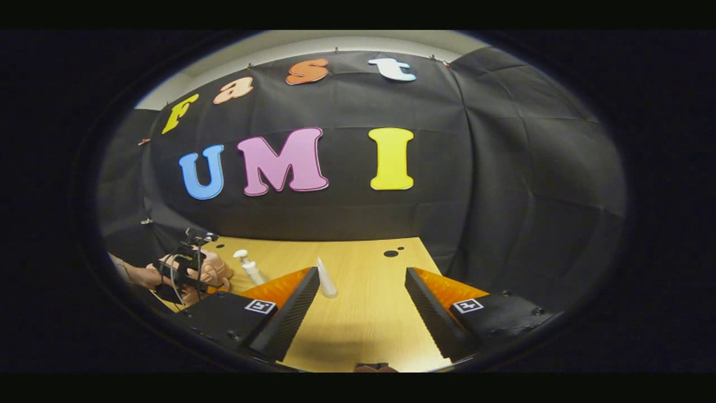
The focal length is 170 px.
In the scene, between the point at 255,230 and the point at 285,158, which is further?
the point at 255,230

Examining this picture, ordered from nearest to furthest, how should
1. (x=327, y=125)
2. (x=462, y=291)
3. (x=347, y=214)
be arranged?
(x=462, y=291) < (x=327, y=125) < (x=347, y=214)

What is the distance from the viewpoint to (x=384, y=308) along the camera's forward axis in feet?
1.177

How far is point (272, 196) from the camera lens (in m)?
0.619

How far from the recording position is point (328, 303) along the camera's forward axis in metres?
0.385

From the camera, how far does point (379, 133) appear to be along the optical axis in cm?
53.0

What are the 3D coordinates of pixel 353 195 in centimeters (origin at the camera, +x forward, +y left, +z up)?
(63.3, 1.7, 8.2)

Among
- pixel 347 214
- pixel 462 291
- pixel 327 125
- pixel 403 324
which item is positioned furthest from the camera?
pixel 347 214

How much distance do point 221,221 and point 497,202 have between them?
1.343 meters

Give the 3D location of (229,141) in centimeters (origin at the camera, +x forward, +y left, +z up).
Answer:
(48.1, 56.2, 36.5)

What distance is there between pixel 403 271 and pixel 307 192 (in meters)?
0.468

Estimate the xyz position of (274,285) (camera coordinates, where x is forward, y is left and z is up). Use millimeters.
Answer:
(103, 62, -59)

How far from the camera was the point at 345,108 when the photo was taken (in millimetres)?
480

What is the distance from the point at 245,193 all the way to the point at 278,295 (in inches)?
27.27

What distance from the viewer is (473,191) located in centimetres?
61.3

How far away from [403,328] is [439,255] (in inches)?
23.01

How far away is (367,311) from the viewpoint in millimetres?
352

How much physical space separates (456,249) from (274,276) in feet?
2.771

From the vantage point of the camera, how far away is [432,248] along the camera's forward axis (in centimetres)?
75.3

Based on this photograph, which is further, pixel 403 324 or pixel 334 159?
pixel 334 159

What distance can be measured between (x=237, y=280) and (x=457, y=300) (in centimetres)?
65.4

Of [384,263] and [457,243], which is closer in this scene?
[384,263]

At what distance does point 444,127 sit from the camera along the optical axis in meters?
0.507
